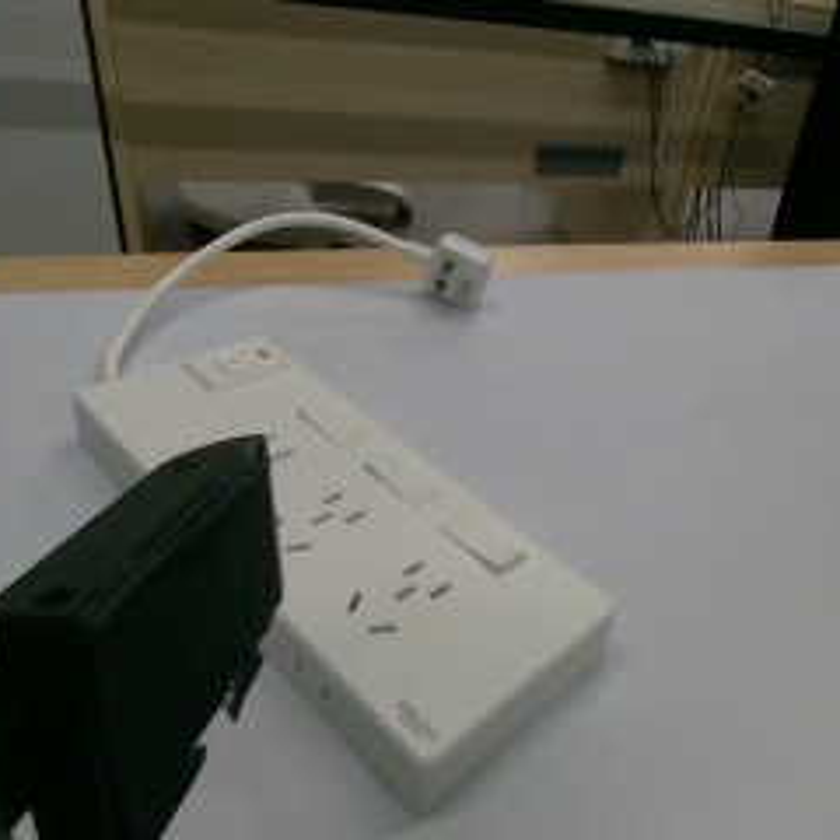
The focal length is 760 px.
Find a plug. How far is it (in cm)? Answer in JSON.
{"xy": [460, 267], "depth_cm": 44.4}
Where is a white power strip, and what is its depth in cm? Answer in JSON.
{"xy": [439, 631], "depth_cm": 23.2}
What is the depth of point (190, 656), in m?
0.073
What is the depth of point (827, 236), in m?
1.536
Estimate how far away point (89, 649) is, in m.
0.059
